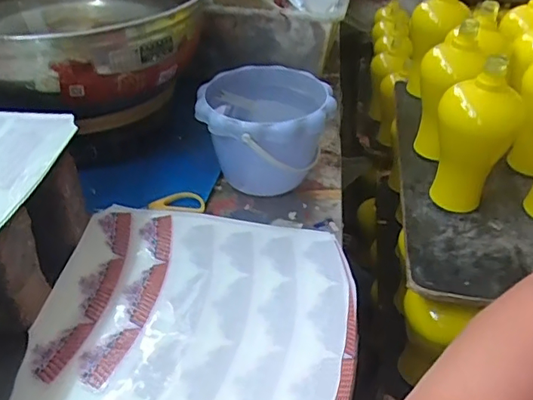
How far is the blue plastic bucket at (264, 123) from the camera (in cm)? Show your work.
Edges: (194, 110), (336, 110)
Physical size ≈ 17.1 cm
Apparent size = 336 − 194 = 142 px
Focal length ≈ 520 px
Distance from the camera = focal length × physical size ÷ apparent size = 520 × 17.1 ÷ 142 = 62.6 cm
